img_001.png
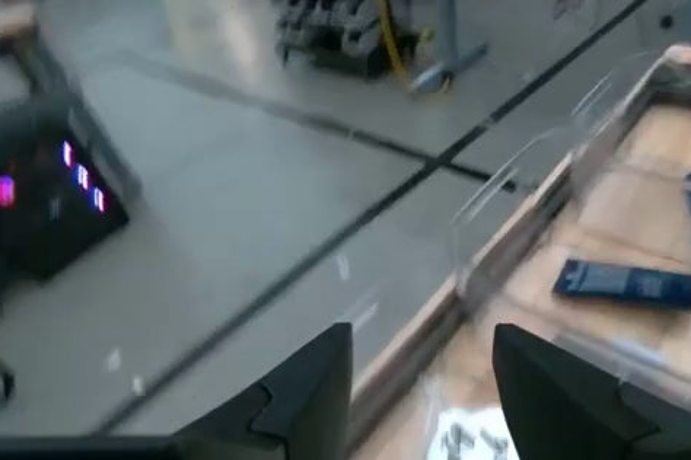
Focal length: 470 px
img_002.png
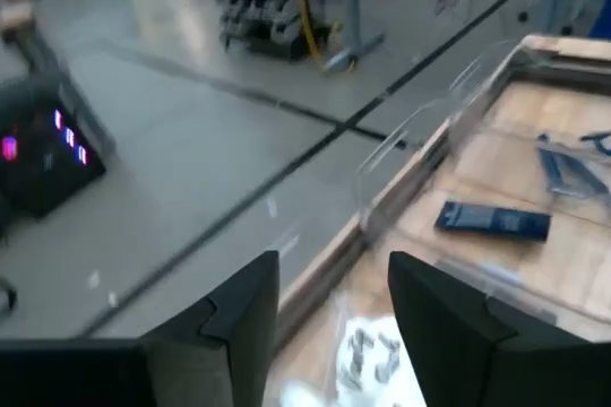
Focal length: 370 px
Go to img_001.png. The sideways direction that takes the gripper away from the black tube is left.
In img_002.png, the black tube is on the right.
